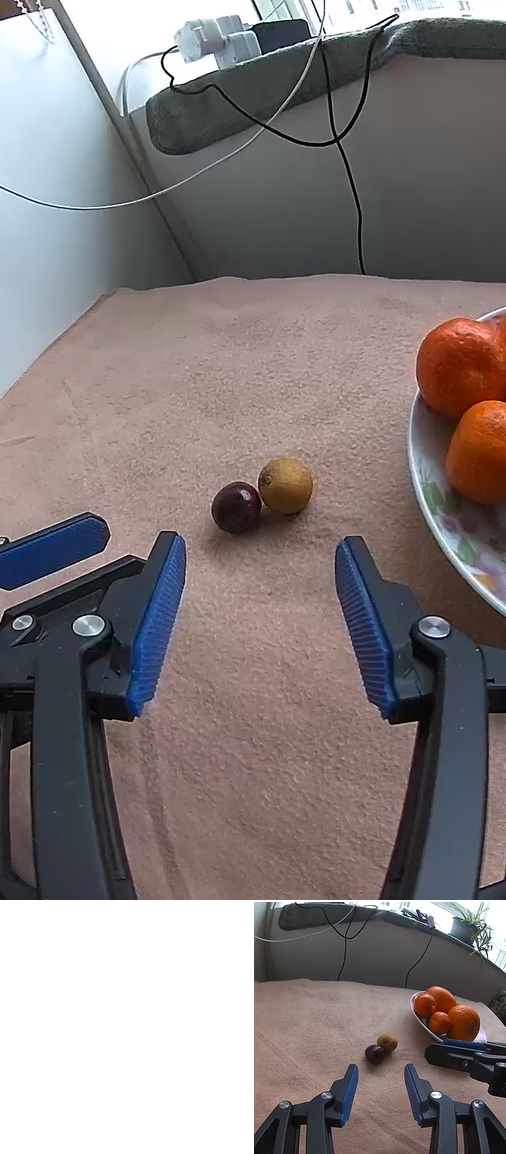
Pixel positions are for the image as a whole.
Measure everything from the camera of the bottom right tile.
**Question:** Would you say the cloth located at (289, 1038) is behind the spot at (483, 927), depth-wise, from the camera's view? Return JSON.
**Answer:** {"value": false}

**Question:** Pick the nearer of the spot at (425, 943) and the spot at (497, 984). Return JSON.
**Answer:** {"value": "spot at (425, 943)"}

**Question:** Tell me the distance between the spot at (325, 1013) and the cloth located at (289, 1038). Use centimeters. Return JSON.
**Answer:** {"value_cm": 7.6}

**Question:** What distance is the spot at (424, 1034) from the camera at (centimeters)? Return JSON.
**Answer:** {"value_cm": 25.0}

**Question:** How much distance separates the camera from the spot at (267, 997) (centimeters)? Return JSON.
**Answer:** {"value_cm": 22.2}

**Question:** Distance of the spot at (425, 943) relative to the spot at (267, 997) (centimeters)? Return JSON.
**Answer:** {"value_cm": 49.2}

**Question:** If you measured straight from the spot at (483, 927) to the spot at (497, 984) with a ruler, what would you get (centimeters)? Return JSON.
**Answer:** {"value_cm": 44.5}

